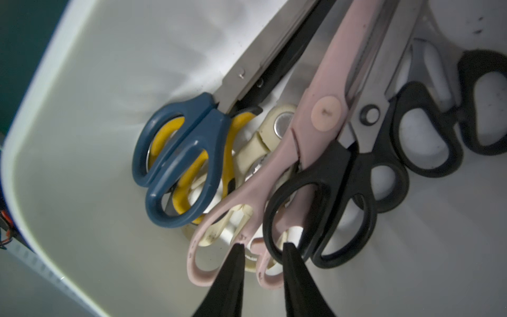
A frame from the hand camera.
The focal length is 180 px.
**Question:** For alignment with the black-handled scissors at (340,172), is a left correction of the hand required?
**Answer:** no

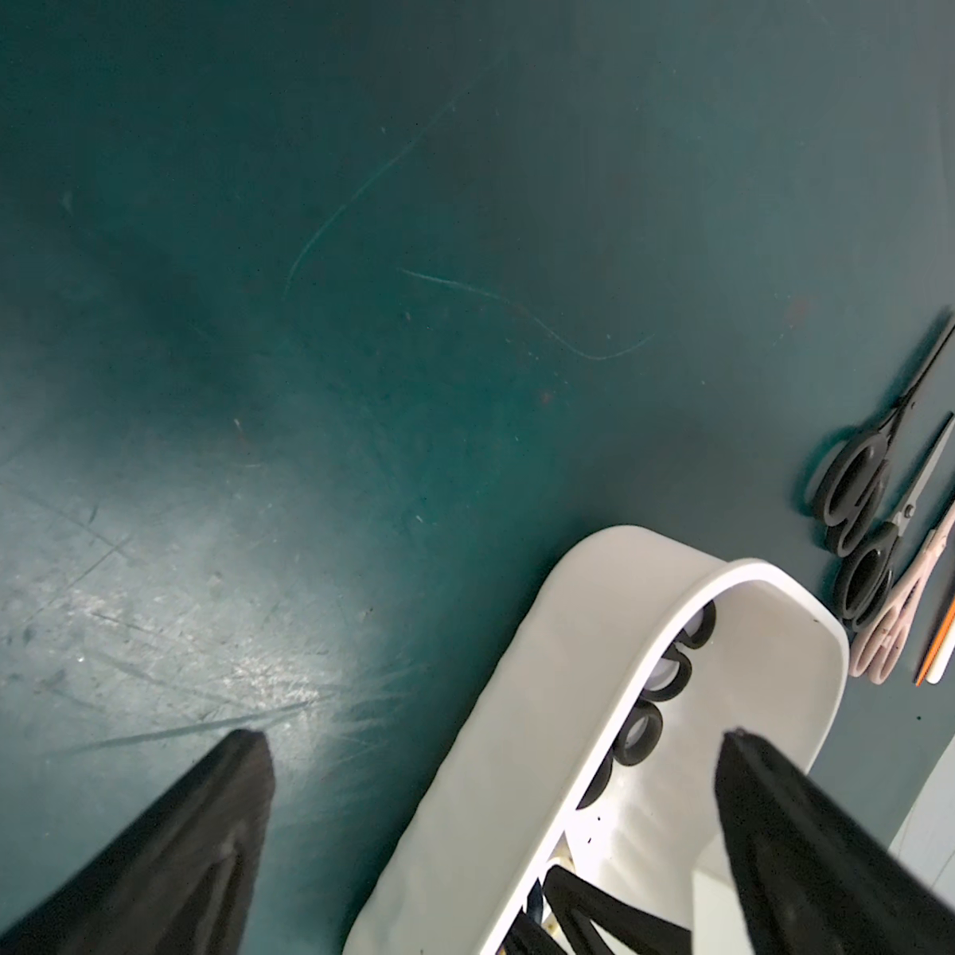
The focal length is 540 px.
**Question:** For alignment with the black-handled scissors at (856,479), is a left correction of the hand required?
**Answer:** no

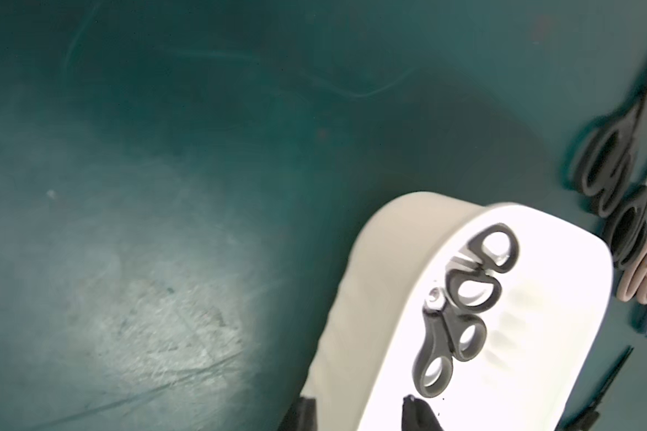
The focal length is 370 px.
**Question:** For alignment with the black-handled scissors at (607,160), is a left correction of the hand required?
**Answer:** no

